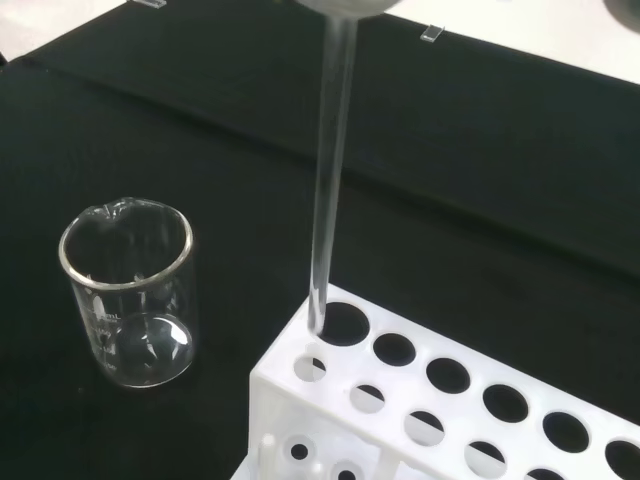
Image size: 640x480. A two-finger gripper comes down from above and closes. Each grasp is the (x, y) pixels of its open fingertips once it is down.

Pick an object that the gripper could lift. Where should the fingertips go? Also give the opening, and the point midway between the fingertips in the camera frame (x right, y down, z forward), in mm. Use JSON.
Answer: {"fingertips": [[47, 292], [212, 260]], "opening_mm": 90, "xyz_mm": [-107, 20, 348]}

